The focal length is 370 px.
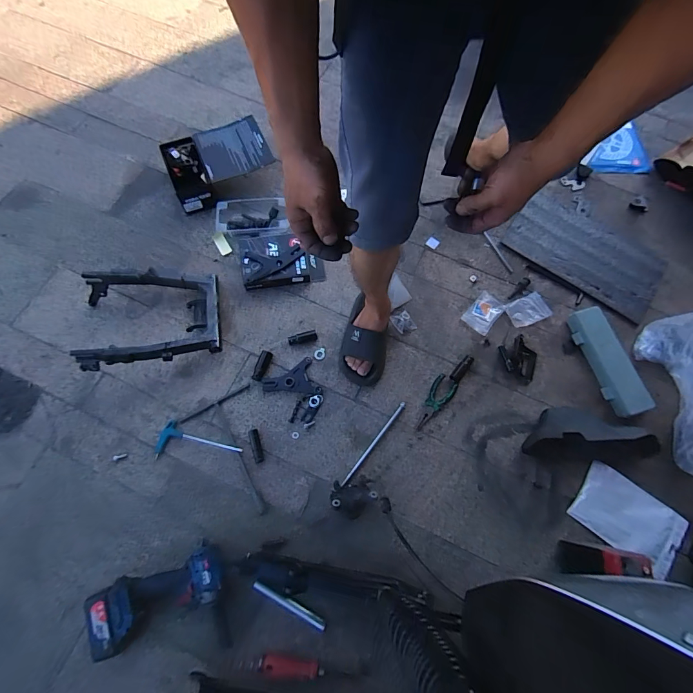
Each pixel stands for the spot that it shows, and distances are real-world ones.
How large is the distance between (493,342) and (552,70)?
58.8 centimetres

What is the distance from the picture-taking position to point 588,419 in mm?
876

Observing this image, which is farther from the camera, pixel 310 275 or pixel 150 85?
pixel 150 85

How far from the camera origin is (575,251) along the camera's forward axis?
3.513 feet

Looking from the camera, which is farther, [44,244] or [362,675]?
[44,244]

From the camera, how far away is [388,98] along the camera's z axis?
47.8cm

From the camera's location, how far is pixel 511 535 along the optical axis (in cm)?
81.5

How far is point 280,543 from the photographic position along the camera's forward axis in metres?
0.791

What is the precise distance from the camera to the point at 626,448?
88.4 centimetres

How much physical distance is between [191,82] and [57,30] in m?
0.512

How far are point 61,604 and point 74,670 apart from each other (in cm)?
11.9

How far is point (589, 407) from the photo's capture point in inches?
35.66

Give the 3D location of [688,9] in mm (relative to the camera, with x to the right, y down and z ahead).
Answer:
(270, -266, 290)

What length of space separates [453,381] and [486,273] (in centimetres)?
34.0

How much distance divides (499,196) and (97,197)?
1113 millimetres

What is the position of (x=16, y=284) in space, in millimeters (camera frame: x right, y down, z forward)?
(-843, -157, 940)

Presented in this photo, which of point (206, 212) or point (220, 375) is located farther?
point (206, 212)

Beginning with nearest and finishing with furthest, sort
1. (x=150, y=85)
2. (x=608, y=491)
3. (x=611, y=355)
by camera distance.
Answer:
(x=608, y=491) → (x=611, y=355) → (x=150, y=85)

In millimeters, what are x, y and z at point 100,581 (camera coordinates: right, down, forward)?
(-494, 471, 739)

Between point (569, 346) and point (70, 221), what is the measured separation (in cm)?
139.2

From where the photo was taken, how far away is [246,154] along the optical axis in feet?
3.386

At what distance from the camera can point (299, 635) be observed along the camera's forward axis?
2.411 ft

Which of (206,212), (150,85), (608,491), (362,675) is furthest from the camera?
(150,85)
